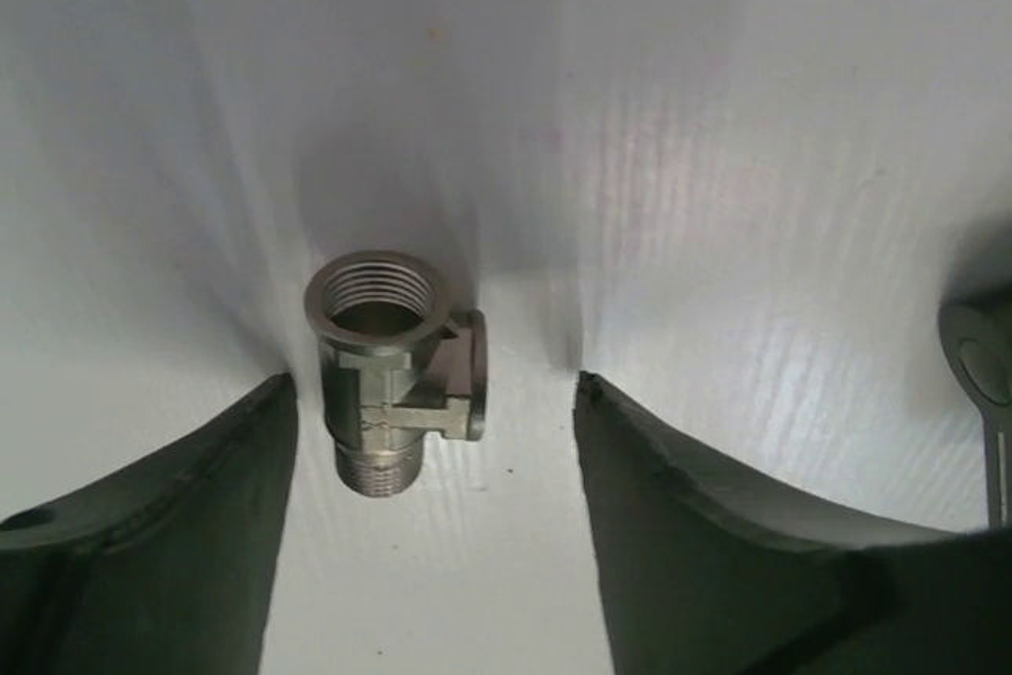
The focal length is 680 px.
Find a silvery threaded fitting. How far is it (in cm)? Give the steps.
Pixel: (389, 375)
Edge pixels: (322, 383), (484, 354)
Size in pixels = sqrt((484 - 322)^2 + (383 - 354)^2) = 165 px
Actual size ≈ 3.1 cm
Depth = focal length * actual size / size in pixels = 680 * 3.1 / 165 = 12.8 cm
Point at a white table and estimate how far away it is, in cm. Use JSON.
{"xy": [747, 164], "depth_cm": 12.1}
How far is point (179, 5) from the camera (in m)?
0.099
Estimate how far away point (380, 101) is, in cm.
11.0
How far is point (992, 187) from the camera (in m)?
0.127
